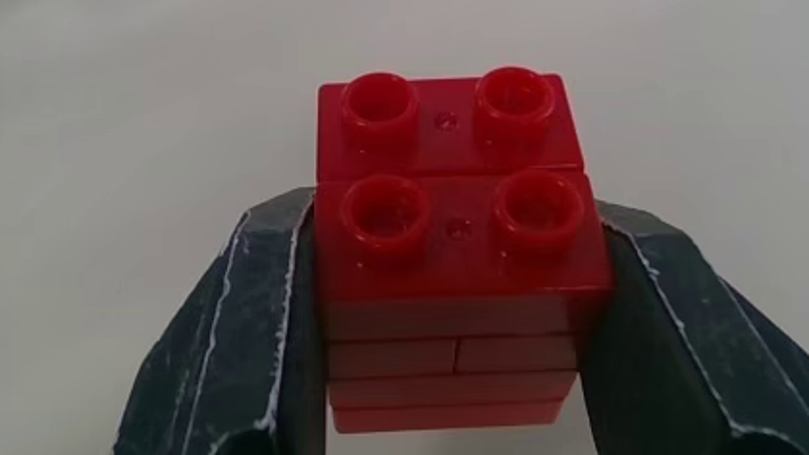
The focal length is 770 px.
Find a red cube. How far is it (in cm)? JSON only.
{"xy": [451, 251], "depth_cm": 7.7}
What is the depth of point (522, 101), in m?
0.088
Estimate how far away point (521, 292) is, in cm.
7.4
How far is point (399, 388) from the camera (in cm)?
9.0
